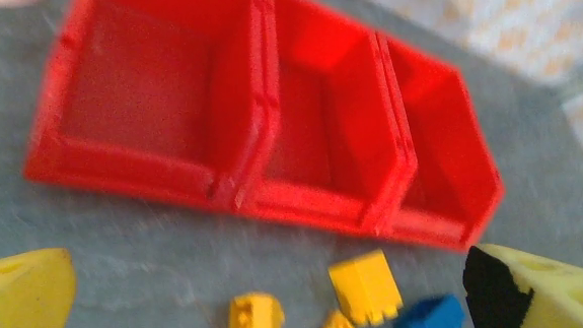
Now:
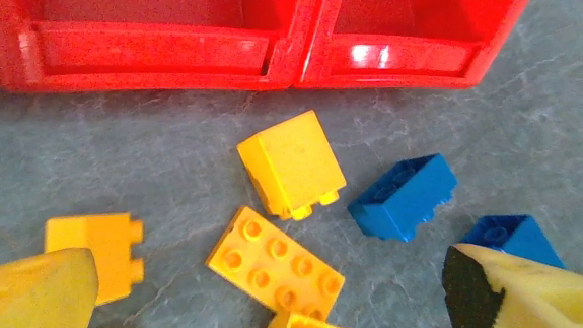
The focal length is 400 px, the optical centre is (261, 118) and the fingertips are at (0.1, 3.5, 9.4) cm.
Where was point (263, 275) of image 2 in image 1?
out of view
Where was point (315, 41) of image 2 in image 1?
[391, 209]
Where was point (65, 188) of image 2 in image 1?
[235, 281]
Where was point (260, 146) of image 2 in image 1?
[355, 269]
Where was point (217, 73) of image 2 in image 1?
[335, 220]
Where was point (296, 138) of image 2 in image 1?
[374, 267]
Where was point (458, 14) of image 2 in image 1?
[457, 203]
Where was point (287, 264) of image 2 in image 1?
out of view
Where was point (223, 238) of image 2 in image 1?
out of view
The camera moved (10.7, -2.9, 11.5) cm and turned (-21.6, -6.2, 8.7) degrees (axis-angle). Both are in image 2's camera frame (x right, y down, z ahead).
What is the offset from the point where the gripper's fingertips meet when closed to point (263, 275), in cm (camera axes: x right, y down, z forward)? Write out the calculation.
Same point in image 1: out of view, so can't triangulate
Estimated depth ≈ 18.4 cm
Right of the camera = (x − centre x) × depth ÷ focal length = (263 − 261) × 18.4 ÷ 400 = 0.1 cm
Down from the camera = (y − centre y) × depth ÷ focal length = (275 − 118) × 18.4 ÷ 400 = 7.2 cm
Offset = (right, down, depth) − fingertips = (0.1, 7.2, 18.4) − (0.1, 3.5, 9.4) = (0.0, 3.7, 9.0) cm
If I closed now, would that point be between the fingertips? no
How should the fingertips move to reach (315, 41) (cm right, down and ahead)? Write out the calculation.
Same point in image 1: (391, 209)
Lens distortion: small
With the camera's turn undone = (391, 209) rotated by (21.6, 6.2, -8.7) degrees = (442, 32)
Disparity in x = 442 − 315 = 127 px
Pixels from centre = 442 − 261 = 181 px
Depth = (focal length × move right − pixels from centre × move ahead) ÷ disparity = (400 × 10.7 − 181 × 11.5) ÷ 127 = (4280 − 2081.5) ÷ 127 = 2198.5 ÷ 127 = 17.3 cm
Right of the camera = (x − centre x) × depth ÷ focal length = (315 − 261) × 17.3 ÷ 400 = 2.3 cm
Down from the camera = (y − centre y) × depth ÷ focal length = (41 − 118) × 17.3 ÷ 400 = -3.3 cm
Offset = (right, down, depth) − fingertips = (2.3, -3.3, 17.3) − (0.1, 3.5, 9.4) = (2.2, -6.8, 7.9) cm
If I closed now, would that point be between the fingertips? no
